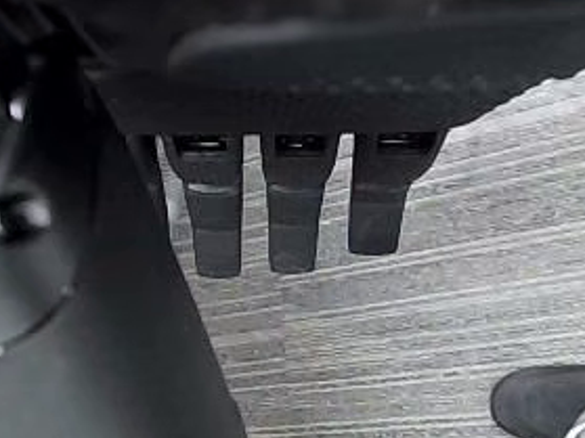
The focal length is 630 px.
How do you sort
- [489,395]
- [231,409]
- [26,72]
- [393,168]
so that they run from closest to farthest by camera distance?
[26,72], [231,409], [393,168], [489,395]

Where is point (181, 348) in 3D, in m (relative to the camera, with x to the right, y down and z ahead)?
(-0.013, 0.015, 0.070)

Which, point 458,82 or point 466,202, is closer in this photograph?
point 458,82

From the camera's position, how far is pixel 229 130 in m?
0.09

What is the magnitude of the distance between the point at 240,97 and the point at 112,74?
0.02m

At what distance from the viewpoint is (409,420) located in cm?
60.2

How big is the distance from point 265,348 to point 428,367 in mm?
175

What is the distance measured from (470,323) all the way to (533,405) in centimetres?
9.2

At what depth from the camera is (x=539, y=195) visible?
598 millimetres

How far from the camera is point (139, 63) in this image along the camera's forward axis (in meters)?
0.07

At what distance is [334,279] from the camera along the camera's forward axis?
65.7cm

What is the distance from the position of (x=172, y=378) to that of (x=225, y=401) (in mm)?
14

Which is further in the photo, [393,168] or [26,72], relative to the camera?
[393,168]

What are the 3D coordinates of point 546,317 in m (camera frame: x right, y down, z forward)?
(0.229, 0.090, 0.575)

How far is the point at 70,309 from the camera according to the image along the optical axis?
2.24 inches

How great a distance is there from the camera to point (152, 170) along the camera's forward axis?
13.1cm

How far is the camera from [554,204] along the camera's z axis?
1.942 feet

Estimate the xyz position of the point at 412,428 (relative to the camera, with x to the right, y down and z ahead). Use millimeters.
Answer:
(117, 205, 600)

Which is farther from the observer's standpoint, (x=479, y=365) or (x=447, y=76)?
(x=479, y=365)

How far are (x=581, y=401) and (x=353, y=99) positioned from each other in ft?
1.80

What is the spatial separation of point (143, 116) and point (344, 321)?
57.8 cm

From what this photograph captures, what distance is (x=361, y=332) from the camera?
63.6 centimetres

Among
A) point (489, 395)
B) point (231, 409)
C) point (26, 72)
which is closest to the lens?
point (26, 72)
